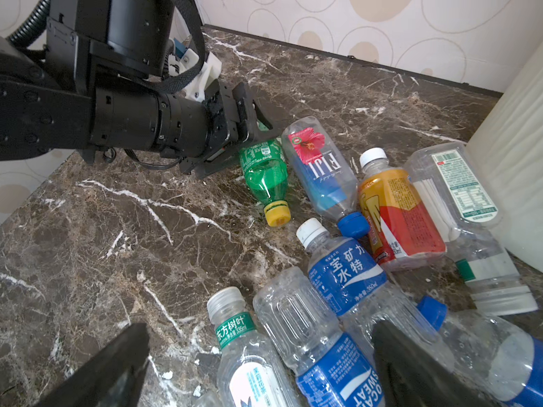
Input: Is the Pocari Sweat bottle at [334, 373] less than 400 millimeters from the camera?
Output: Yep.
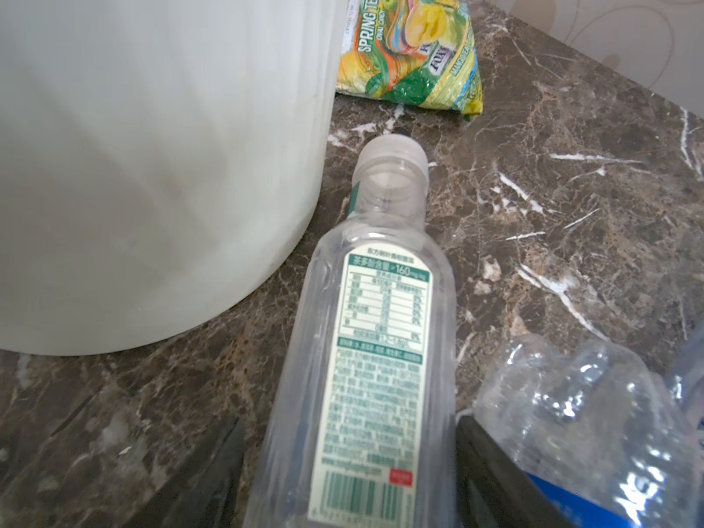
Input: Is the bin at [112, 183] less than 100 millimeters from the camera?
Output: Yep.
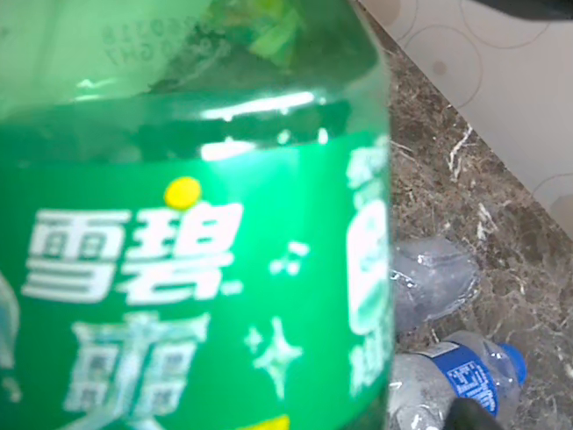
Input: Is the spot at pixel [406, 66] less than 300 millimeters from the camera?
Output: Nope.
